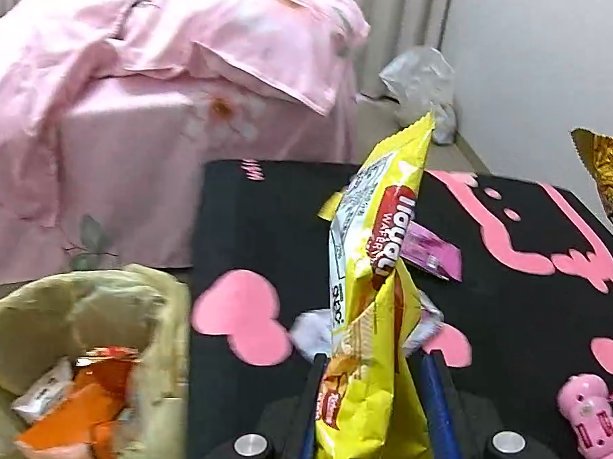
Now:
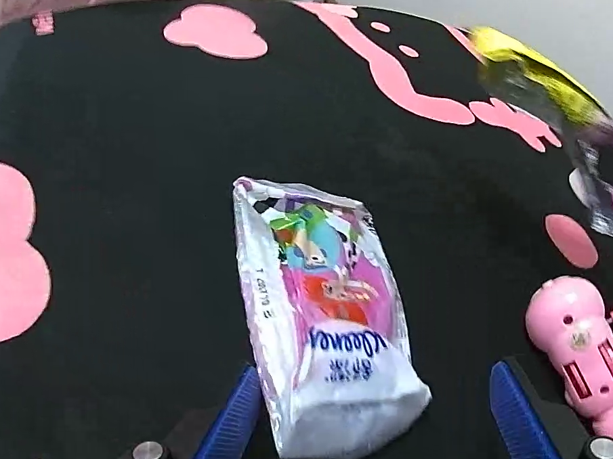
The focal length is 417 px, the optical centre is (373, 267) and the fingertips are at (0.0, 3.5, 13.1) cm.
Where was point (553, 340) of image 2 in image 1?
[571, 411]
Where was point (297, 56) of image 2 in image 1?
[433, 223]
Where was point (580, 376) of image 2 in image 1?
[585, 433]
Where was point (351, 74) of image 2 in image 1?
[466, 236]
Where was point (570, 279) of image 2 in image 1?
[588, 375]
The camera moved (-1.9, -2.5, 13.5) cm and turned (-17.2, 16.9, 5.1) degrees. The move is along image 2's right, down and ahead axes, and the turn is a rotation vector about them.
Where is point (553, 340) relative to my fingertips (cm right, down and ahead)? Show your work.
In image 1: (571, 411)
Lens distortion: too large to triangulate
Depth by eye ≈ 16.8 cm
Right of the camera ≈ 7.8 cm
Down from the camera ≈ 3.2 cm
From the fingertips = (right, down, depth) − fingertips = (7.8, 3.2, 16.8) − (0.0, 3.5, 13.1) = (7.8, -0.3, 3.7) cm
Would closing now pinch that exact spot? no
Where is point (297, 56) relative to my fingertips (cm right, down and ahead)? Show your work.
In image 1: (433, 223)
Lens distortion: too large to triangulate
Depth by eye ≈ 26.1 cm
Right of the camera ≈ -5.3 cm
Down from the camera ≈ -14.7 cm
From the fingertips = (right, down, depth) − fingertips = (-5.3, -14.7, 26.1) − (0.0, 3.5, 13.1) = (-5.3, -18.2, 13.0) cm
Would closing now pinch that exact spot? no
